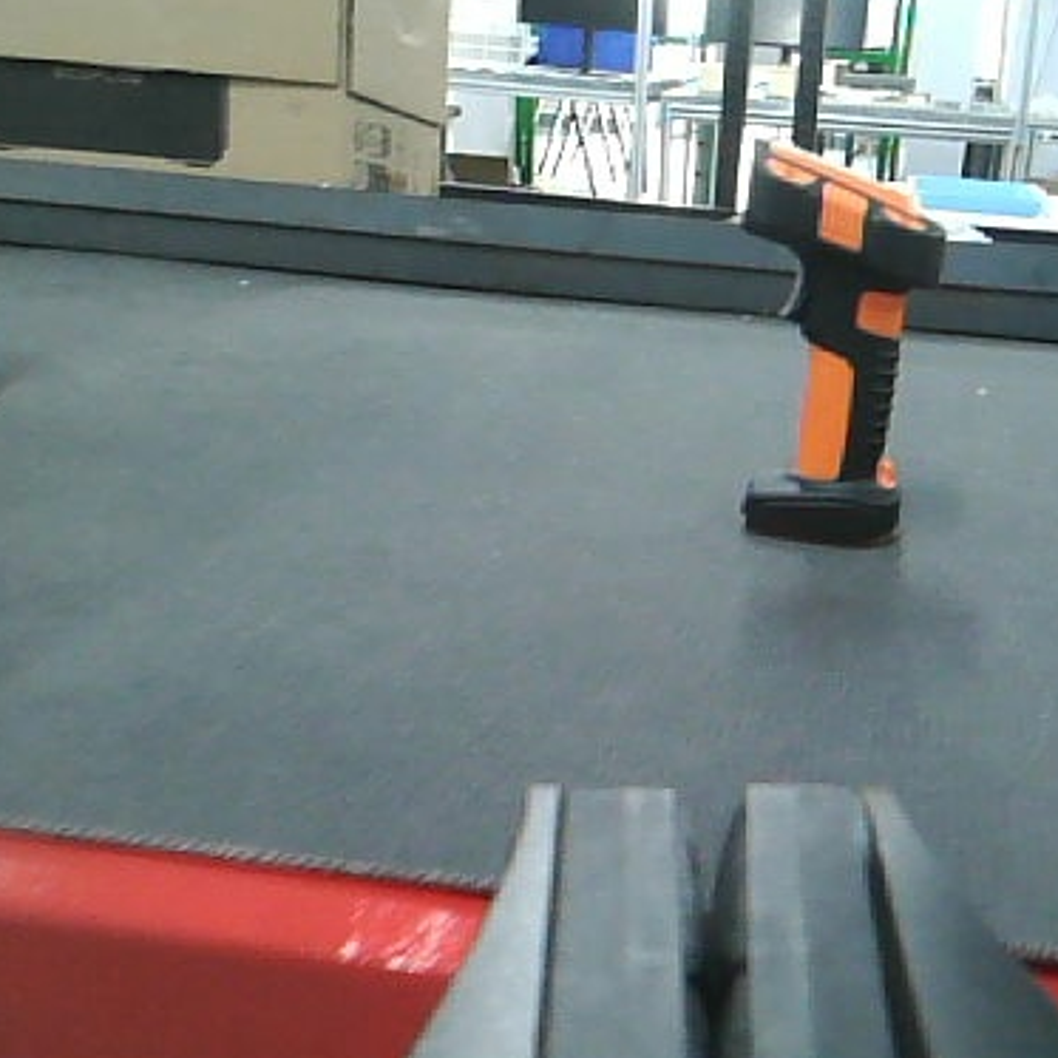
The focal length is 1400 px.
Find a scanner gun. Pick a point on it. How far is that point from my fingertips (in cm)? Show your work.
Where the fingertips would meet: pixel (709, 865), depth ≈ 12.0 cm
Scanner gun: pixel (841, 338), depth ≈ 60.9 cm
Ahead = object depth - fingertip depth = 60.9 - 12.0 = 48.9 cm
Right of the fingertips ≈ 5.8 cm
Down from the fingertips ≈ -10.8 cm
Straight-line distance = sqrt(ahead^2 + right^2 + down^2) = sqrt(48.9^2 + 5.8^2 + (-10.8)^2) = 50.4 cm
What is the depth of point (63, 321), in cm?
104.2
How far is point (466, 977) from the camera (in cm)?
12.4
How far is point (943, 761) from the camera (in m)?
0.446
